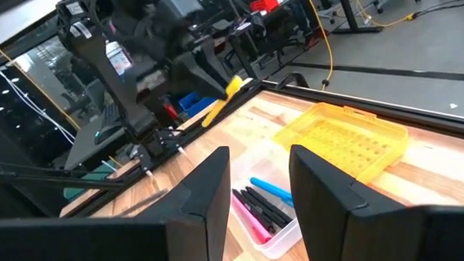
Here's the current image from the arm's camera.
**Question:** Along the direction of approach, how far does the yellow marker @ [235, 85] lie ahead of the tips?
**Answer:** About 24.1 cm.

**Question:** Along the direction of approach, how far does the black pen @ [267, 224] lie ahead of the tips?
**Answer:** About 22.3 cm.

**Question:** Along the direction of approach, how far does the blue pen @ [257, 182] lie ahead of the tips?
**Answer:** About 30.9 cm.

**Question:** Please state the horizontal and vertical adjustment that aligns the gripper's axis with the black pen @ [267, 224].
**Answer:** 4.0 cm right, 24.4 cm down.

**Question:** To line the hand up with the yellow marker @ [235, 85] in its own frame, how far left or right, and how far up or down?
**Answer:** 0.7 cm left, 4.1 cm down.

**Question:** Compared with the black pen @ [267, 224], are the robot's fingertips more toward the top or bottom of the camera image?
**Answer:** Top.

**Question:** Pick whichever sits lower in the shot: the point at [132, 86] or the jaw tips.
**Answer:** The jaw tips.

